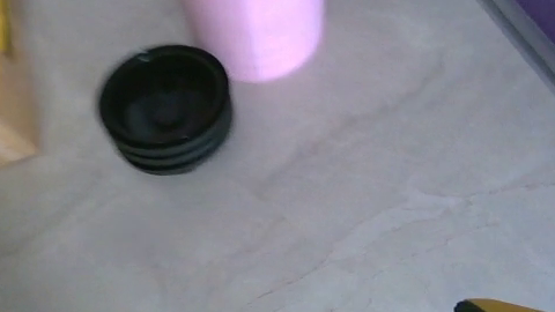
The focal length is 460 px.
Pushing it toward the image centre, which direction does the black lid go: left or right?
Answer:
Right.
Compared with the right side of the image, does the left side show more or less of the black lid?
Answer:
More.
